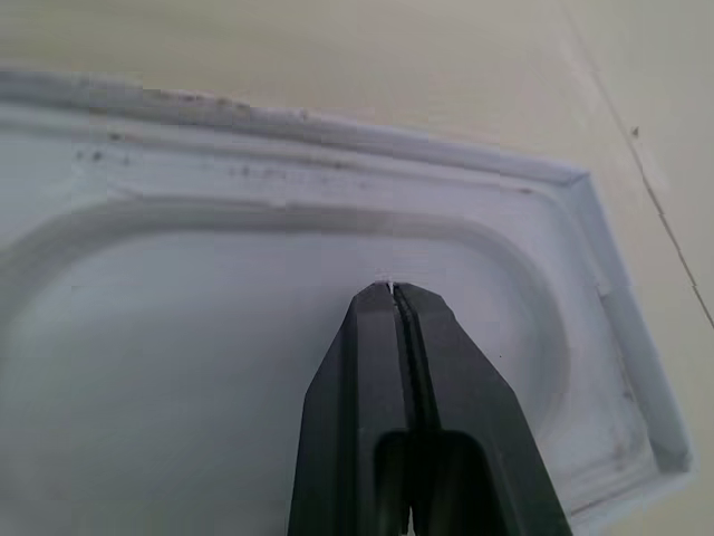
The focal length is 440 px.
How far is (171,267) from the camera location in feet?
0.289

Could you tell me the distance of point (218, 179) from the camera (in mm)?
93

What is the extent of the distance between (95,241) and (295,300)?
4.1 centimetres

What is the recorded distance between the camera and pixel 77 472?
7.5 cm

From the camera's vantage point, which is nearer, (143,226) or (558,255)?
(143,226)

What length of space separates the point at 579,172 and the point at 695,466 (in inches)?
3.94

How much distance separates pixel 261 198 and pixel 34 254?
43 mm

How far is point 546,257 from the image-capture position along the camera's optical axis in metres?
0.133

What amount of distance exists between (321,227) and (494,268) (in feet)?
0.175

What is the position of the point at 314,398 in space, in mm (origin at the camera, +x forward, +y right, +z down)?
(68, -6, 20)

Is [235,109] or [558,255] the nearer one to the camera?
[235,109]

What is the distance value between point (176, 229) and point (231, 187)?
0.014m

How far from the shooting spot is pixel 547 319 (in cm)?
12.6

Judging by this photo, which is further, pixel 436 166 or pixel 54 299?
pixel 436 166

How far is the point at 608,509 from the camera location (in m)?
0.112

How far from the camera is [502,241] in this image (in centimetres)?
12.8

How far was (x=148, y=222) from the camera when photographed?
87 millimetres

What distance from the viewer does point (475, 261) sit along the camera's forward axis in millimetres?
122

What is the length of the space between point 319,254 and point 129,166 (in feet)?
0.141

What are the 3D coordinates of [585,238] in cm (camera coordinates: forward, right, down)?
(14.7, 7.9, -1.0)

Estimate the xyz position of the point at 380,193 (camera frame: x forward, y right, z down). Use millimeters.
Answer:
(112, 7, -19)
